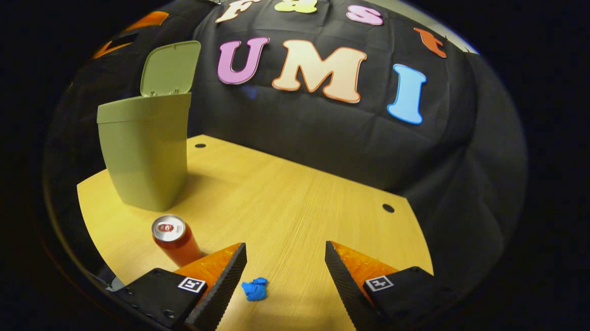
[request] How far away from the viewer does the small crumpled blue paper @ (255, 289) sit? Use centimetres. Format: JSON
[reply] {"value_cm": 17.9}
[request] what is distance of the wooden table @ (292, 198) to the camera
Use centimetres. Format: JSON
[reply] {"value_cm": 47.2}
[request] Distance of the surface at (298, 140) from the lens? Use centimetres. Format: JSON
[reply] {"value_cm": 70.3}
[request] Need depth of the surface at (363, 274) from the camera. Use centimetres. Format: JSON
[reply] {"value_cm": 7.9}
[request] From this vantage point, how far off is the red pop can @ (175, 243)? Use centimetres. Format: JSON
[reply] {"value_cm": 14.1}
